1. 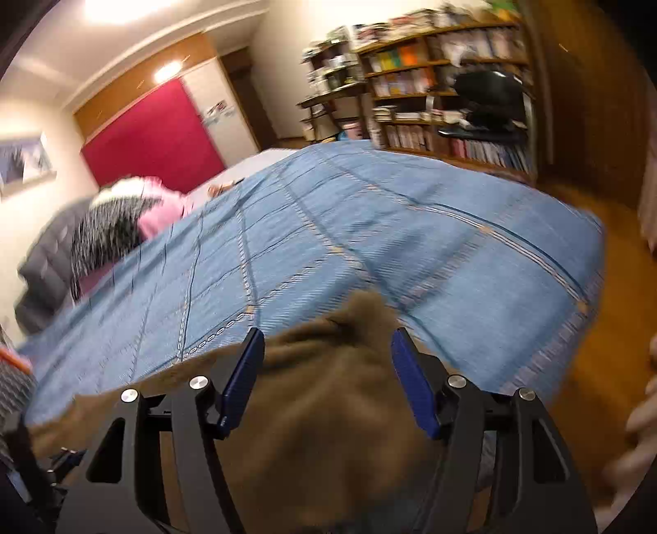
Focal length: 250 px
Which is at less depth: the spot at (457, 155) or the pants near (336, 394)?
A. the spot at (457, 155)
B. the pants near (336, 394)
B.
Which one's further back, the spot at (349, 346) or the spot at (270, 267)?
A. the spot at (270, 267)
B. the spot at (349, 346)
A.
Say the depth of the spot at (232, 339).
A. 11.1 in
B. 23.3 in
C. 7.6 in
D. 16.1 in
A.
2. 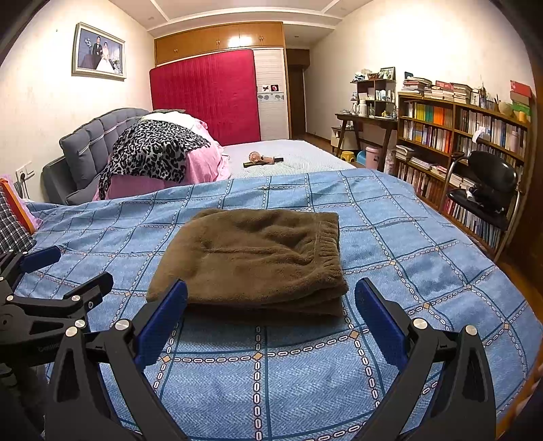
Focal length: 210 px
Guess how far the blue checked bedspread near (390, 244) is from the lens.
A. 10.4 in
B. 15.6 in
B.
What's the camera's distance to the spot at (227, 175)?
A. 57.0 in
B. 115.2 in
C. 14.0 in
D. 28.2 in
A.
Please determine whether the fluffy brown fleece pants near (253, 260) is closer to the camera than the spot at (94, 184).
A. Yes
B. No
A.
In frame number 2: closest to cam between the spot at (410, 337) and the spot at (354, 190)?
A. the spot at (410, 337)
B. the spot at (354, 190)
A.
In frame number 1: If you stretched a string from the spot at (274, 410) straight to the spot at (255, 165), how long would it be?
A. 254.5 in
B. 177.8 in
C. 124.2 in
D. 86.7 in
D.
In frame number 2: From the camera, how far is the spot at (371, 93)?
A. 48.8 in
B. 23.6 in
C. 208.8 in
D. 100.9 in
D.
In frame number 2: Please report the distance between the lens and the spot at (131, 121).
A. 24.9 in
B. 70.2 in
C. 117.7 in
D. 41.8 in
B.
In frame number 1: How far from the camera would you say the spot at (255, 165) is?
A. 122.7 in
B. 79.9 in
B.
